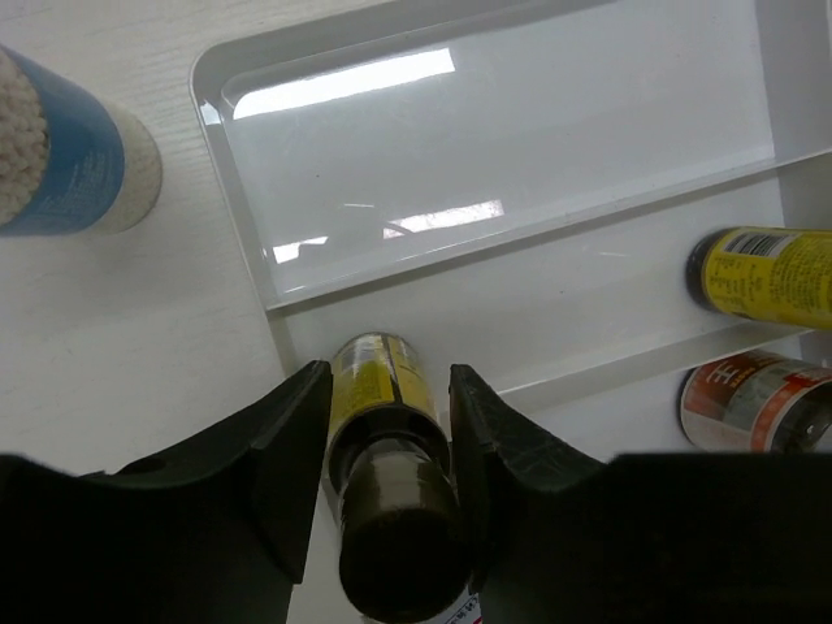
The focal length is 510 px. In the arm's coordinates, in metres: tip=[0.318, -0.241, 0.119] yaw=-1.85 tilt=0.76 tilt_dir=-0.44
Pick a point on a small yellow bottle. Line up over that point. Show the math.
Small yellow bottle: at (394, 515)
Where the gripper would land: (370, 334)
Offset right in the image ≈ -0.005 m (as if seen from straight overhead; perspective puts the point's pixel right of the landing spot)
Offset up in the image ≈ -0.010 m
Image right, in the arm's axes = (cos(yaw), sin(yaw)) = (cos(-1.85), sin(-1.85)) = (-0.276, -0.961)
Image up, in the arm's axes = (-sin(yaw), cos(yaw)) = (0.961, -0.276)
Move = offset right * image right + offset up * image up = -0.005 * (-0.276, -0.961) + (-0.010) * (0.961, -0.276) = (-0.008, 0.008) m
New position = tip + move = (0.318, -0.241) + (-0.008, 0.008) = (0.310, -0.233) m
Length of the move = sqrt((-0.008)^2 + 0.008^2) = 0.011 m
Lined up before moving (within 0.02 m)? 0.011 < 0.02, so yes
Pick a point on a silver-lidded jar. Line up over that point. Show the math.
Silver-lidded jar: at (754, 402)
Where the gripper would land: (370, 334)
Offset right in the image ≈ 0.167 m
Offset up in the image ≈ -0.030 m
Image right, in the arm's axes = (cos(yaw), sin(yaw)) = (cos(-1.85), sin(-1.85)) = (-0.276, -0.961)
Image up, in the arm's axes = (-sin(yaw), cos(yaw)) = (0.961, -0.276)
Move = offset right * image right + offset up * image up = 0.167 * (-0.276, -0.961) + (-0.030) * (0.961, -0.276) = (-0.075, -0.152) m
New position = tip + move = (0.318, -0.241) + (-0.075, -0.152) = (0.243, -0.393) m
Length of the move = sqrt((-0.075)^2 + (-0.152)^2) = 0.169 m
Lined up before moving (within 0.02 m)? 0.169 >= 0.02, so no
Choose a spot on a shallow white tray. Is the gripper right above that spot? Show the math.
Shallow white tray: at (239, 194)
Where the gripper would land: (370, 334)
Offset right in the image ≈ -0.057 m
Offset up in the image ≈ 0.062 m
Image right, in the arm's axes = (cos(yaw), sin(yaw)) = (cos(-1.85), sin(-1.85)) = (-0.276, -0.961)
Image up, in the arm's axes = (-sin(yaw), cos(yaw)) = (0.961, -0.276)
Move = offset right * image right + offset up * image up = -0.057 * (-0.276, -0.961) + 0.062 * (0.961, -0.276) = (0.075, 0.038) m
New position = tip + move = (0.318, -0.241) + (0.075, 0.038) = (0.393, -0.203) m
Length of the move = sqrt(0.075^2 + 0.038^2) = 0.084 m
Lined up (within 0.02 m)? 0.084 >= 0.02, so no
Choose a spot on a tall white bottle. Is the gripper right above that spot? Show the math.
Tall white bottle: at (59, 157)
Where the gripper would land: (370, 334)
Offset right in the image ≈ -0.095 m
Offset up in the image ≈ 0.063 m
Image right, in the arm's axes = (cos(yaw), sin(yaw)) = (cos(-1.85), sin(-1.85)) = (-0.276, -0.961)
Image up, in the arm's axes = (-sin(yaw), cos(yaw)) = (0.961, -0.276)
Move = offset right * image right + offset up * image up = -0.095 * (-0.276, -0.961) + 0.063 * (0.961, -0.276) = (0.087, 0.074) m
New position = tip + move = (0.318, -0.241) + (0.087, 0.074) = (0.405, -0.167) m
Length of the move = sqrt(0.087^2 + 0.074^2) = 0.114 m
Lined up (within 0.02 m)? 0.114 >= 0.02, so no
